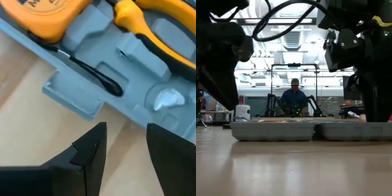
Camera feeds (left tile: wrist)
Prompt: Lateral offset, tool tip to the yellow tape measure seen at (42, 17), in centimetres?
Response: 5.9 left

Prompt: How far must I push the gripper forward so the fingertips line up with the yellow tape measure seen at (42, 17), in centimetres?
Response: 3.4

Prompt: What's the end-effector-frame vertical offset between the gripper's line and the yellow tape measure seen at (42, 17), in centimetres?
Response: 6.7 up

